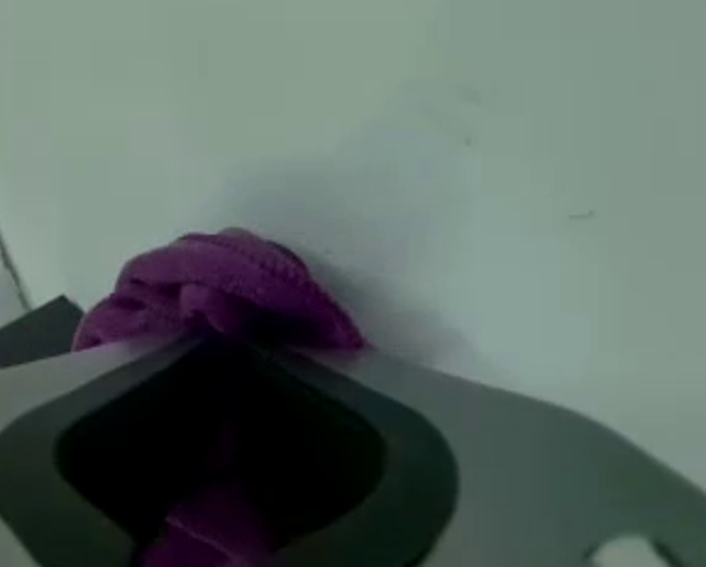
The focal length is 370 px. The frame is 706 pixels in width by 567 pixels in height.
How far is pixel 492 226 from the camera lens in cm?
9.9

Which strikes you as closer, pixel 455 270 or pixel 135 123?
pixel 455 270

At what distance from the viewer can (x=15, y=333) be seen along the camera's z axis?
0.34 meters

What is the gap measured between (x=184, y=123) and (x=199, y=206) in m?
0.04

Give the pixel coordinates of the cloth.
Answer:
[211, 292]

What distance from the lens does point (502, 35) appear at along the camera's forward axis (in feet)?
0.23

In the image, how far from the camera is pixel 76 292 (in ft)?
1.21

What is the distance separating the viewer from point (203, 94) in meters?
0.11

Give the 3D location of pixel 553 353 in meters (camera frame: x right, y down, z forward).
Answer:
(0.060, 0.023, 0.116)

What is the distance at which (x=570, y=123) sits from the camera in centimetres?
7.5

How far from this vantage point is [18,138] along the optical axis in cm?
25.0

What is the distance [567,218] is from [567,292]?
0.072 ft

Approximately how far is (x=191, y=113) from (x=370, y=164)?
0.07m

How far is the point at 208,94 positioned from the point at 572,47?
0.11 metres

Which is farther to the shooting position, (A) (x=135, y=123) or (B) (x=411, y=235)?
(A) (x=135, y=123)

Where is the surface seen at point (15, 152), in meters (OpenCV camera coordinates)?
(-0.363, -0.117, 0.276)

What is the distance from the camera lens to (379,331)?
14.3cm
